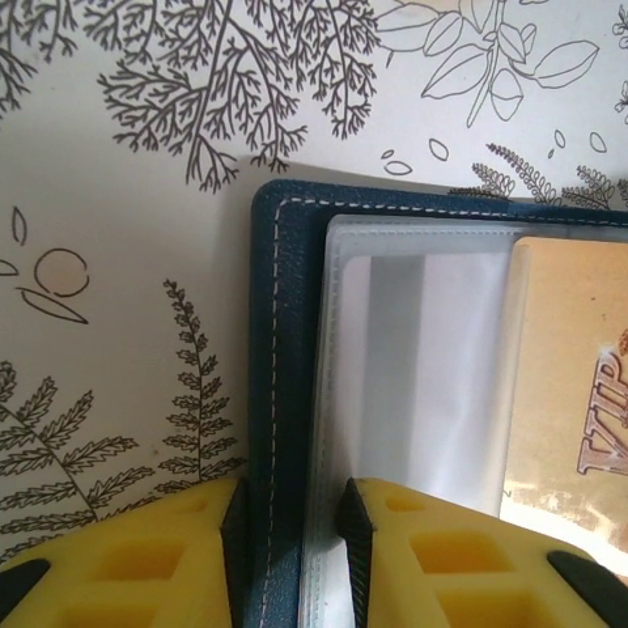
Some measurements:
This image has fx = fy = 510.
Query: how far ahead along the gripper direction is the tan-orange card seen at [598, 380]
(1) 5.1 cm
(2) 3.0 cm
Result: (2) 3.0 cm
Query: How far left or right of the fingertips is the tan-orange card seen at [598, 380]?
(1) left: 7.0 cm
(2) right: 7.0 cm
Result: (2) right: 7.0 cm
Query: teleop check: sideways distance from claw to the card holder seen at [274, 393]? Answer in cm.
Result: left: 0.4 cm
